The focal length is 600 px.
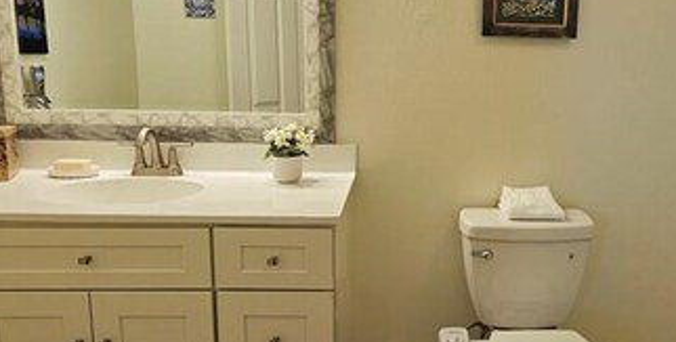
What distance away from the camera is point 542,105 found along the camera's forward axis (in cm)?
194

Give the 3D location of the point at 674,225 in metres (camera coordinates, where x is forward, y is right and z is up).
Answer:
(1.98, 1.20, -0.20)

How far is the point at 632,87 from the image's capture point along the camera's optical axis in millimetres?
1889

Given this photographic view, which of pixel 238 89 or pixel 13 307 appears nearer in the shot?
pixel 13 307

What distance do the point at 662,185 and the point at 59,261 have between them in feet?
6.03

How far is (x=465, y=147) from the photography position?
2005 mm

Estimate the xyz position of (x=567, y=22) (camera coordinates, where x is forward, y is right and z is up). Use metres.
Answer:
(1.86, 0.75, 0.49)

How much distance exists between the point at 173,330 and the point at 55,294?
0.98 ft

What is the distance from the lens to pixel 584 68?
189 cm

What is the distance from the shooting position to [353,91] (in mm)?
2013

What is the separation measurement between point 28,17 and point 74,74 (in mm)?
214

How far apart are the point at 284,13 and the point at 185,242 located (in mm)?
812

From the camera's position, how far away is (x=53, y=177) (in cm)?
209

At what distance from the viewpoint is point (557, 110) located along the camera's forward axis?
1.94 metres

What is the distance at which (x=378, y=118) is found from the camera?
6.63ft

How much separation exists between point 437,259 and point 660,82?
0.97 metres

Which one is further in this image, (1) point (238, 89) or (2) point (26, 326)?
(1) point (238, 89)

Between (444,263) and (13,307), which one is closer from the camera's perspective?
(13,307)

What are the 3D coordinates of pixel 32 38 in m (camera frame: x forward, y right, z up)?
(2.13, -0.94, 0.42)

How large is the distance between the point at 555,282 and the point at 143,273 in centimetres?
118

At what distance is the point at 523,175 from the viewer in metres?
2.00
